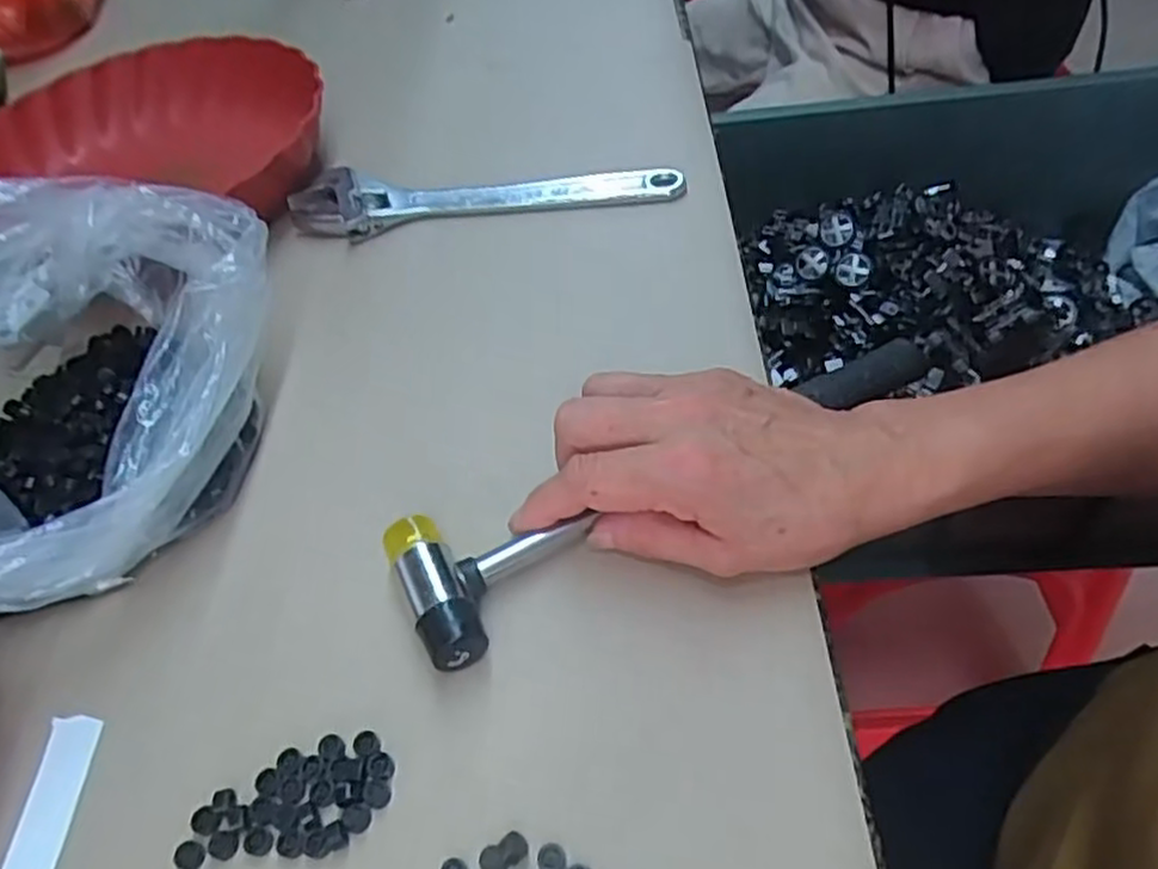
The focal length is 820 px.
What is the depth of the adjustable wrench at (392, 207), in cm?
50.3
